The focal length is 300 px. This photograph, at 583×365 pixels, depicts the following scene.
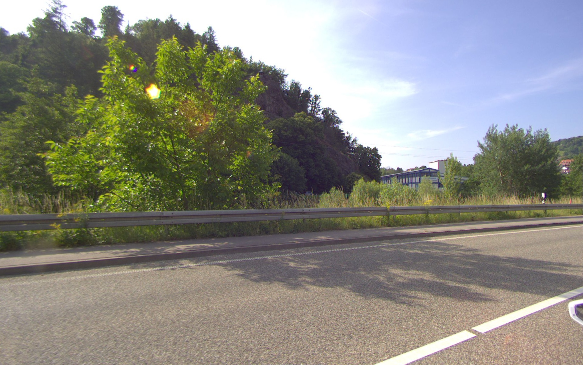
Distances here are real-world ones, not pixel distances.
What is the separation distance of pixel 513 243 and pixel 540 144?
161 feet

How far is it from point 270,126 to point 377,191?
22630 millimetres

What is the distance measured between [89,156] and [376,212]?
9.15 m

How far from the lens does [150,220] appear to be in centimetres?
706

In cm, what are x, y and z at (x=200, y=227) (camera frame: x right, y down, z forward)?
(-240, 107, 773)

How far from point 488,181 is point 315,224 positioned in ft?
156

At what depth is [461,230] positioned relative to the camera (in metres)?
9.82

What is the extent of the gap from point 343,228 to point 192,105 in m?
5.97

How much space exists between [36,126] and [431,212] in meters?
24.8

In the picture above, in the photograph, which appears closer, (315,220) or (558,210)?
(315,220)

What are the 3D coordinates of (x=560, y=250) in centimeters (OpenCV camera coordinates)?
(619, 147, 695)

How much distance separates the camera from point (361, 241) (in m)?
7.51

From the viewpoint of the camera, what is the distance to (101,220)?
6585 mm

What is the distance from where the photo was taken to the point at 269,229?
28.1ft

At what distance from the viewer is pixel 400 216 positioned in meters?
11.5

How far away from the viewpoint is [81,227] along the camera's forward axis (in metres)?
6.36

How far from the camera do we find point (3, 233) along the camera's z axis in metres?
5.70

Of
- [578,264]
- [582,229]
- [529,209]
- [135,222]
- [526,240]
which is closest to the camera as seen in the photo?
[578,264]

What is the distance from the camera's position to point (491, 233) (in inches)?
371

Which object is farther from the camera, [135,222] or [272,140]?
[272,140]

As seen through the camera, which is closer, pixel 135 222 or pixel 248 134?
pixel 135 222

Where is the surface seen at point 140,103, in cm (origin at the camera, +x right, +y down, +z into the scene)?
(-359, -181, 700)

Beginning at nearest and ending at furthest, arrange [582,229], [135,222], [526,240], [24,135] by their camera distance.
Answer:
[135,222], [526,240], [582,229], [24,135]
